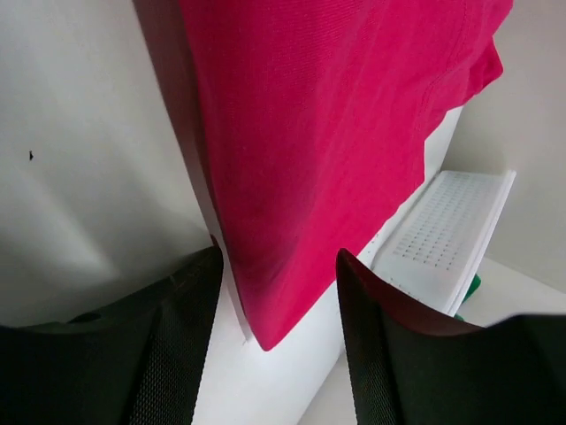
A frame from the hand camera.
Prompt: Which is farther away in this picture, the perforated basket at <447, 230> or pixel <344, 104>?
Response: the perforated basket at <447, 230>

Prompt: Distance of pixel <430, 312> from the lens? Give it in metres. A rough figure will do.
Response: 0.08 metres

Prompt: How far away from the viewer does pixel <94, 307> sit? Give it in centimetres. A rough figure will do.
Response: 11 centimetres

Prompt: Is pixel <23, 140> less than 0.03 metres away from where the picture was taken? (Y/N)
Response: N

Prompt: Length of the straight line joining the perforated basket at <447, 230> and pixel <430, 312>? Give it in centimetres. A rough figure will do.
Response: 44 centimetres

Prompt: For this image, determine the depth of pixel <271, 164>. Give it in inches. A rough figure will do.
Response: 4 inches

